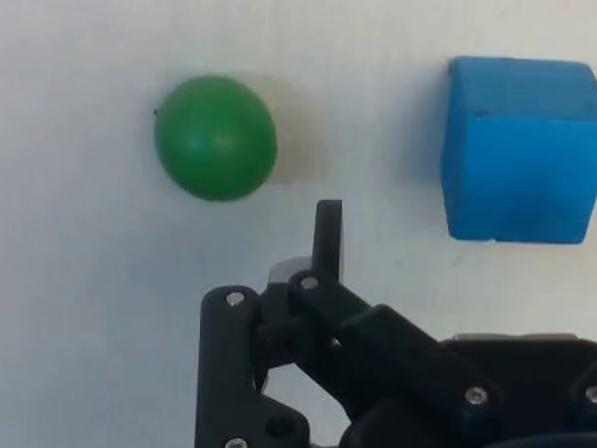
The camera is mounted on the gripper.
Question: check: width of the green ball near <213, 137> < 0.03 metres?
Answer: No.

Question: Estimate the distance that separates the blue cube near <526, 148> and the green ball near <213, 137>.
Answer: About 0.106 metres.

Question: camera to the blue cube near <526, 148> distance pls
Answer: About 0.270 metres.

